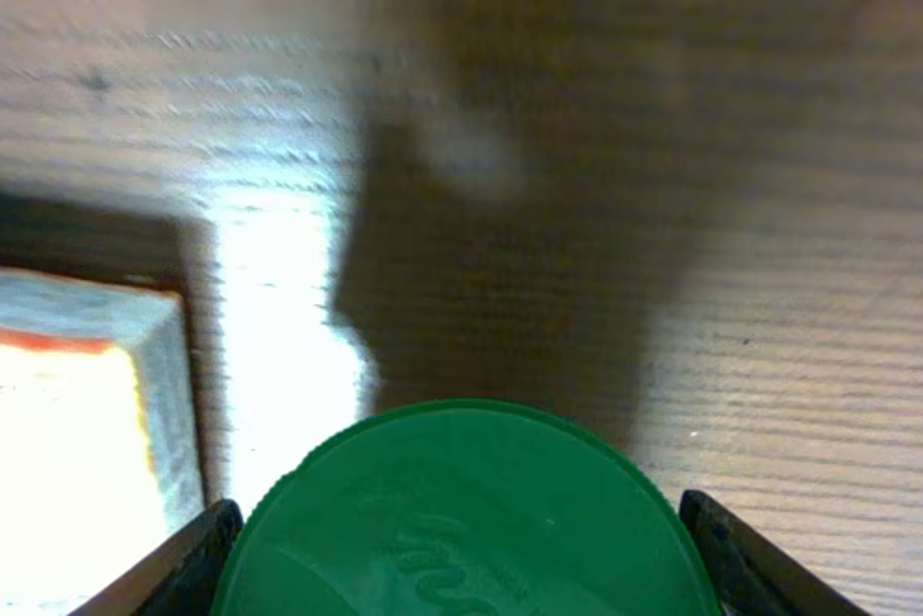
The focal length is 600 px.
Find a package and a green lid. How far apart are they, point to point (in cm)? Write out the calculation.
Package: at (26, 373), depth ≈ 9.4 cm
Green lid: at (464, 540), depth ≈ 7.9 cm
Difference in the image plane ≈ 7.2 cm
Depth difference = 9.4 − 7.9 = 1.5 cm
Straight-line distance = √(difference in the image plane² + depth difference²) = √(7.2² + 1.5²) = 7.4 cm
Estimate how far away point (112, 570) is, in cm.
11.8
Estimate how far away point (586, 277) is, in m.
0.11
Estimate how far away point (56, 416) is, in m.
0.10
